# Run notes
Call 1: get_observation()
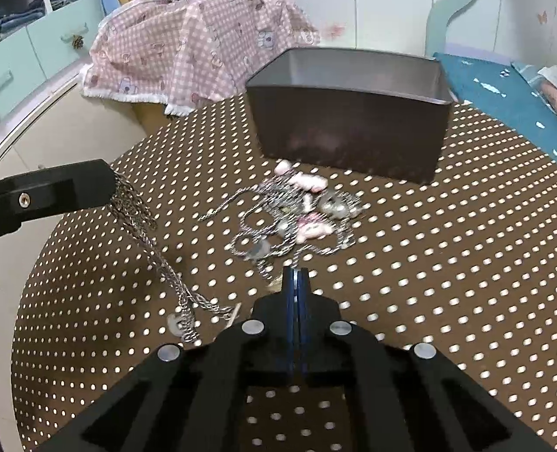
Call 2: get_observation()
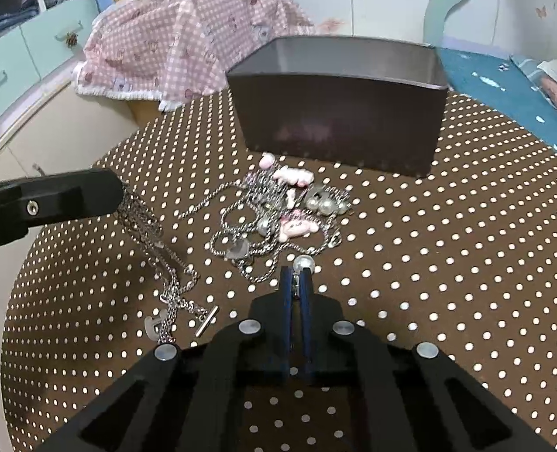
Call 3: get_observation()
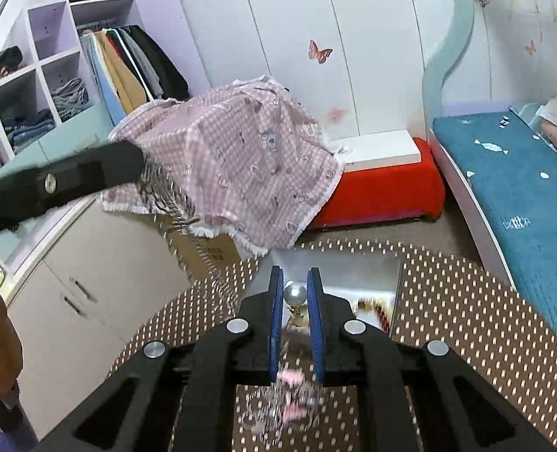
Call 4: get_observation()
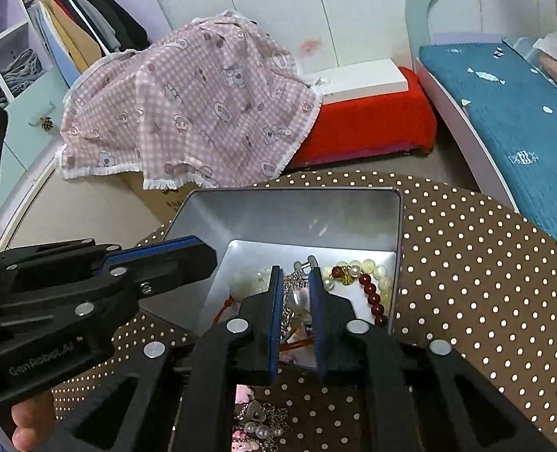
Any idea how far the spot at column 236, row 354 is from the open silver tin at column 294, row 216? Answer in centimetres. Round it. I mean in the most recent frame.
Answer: Just about 11 cm.
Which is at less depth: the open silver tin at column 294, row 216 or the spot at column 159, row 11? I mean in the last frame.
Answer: The closer one is the open silver tin at column 294, row 216.
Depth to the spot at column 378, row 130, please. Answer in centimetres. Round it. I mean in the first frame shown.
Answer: 16 cm, roughly.
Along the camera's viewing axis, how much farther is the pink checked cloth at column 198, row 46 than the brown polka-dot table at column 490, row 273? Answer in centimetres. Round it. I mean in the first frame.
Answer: The pink checked cloth at column 198, row 46 is 47 cm farther back.
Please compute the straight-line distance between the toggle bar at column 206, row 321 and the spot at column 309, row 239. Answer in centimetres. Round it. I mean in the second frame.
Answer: Estimated: 7 cm.
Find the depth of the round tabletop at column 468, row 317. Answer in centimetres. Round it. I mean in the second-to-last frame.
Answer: Approximately 22 cm.
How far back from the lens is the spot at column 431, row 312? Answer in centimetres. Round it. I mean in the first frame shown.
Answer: I'd estimate 12 cm.
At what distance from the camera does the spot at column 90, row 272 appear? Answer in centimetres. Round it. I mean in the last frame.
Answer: Roughly 11 cm from the viewpoint.
